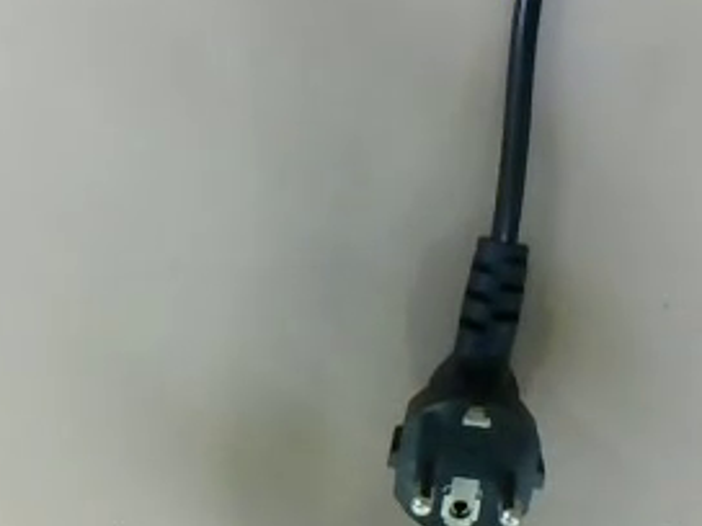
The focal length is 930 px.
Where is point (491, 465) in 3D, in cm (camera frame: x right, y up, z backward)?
(3.1, -4.5, -20.3)

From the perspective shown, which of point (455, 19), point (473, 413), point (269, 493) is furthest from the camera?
point (269, 493)

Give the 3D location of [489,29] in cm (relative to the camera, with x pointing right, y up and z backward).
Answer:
(3.4, 5.8, -22.7)

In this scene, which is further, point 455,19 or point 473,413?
point 455,19

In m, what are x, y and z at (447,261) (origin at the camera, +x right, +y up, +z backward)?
(0.024, 0.000, -0.236)

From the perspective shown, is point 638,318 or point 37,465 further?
point 37,465

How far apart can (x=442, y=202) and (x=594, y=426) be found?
71 millimetres

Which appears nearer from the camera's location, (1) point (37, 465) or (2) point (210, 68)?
(2) point (210, 68)

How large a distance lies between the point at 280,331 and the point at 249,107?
59mm

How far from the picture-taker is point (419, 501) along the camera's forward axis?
207 millimetres

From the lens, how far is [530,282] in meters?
0.234

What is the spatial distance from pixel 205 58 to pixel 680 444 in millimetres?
160

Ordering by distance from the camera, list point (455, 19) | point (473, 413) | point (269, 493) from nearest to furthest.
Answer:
point (473, 413)
point (455, 19)
point (269, 493)

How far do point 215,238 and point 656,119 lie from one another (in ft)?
0.383

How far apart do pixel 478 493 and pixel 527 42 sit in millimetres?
108

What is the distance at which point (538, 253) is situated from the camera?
0.233m

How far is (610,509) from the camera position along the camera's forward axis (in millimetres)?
239

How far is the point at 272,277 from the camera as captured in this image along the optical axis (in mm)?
242

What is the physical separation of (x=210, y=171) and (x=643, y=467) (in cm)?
13.8

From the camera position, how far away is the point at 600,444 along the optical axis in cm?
23.7

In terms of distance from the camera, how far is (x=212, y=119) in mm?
238

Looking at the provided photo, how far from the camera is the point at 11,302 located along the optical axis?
0.252 m

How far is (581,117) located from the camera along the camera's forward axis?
0.745 feet
